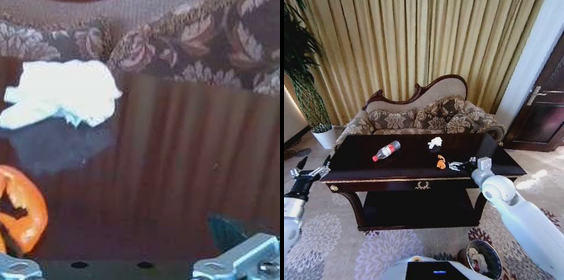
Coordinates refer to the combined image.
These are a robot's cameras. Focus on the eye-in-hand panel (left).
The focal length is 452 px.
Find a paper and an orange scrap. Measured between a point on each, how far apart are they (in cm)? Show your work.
Paper: at (60, 94), depth ~ 40.5 cm
Orange scrap: at (32, 210), depth ~ 28.0 cm
Offset across the image ~ 8.0 cm
Depth offset = 40.5 - 28.0 = 12.5 cm
Distance = sqrt(offset across the image**2 + depth offset**2) = sqrt(8.0**2 + 12.5**2) = 14.8 cm
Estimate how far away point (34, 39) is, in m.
1.55
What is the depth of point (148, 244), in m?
0.28
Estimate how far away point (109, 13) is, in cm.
165.0
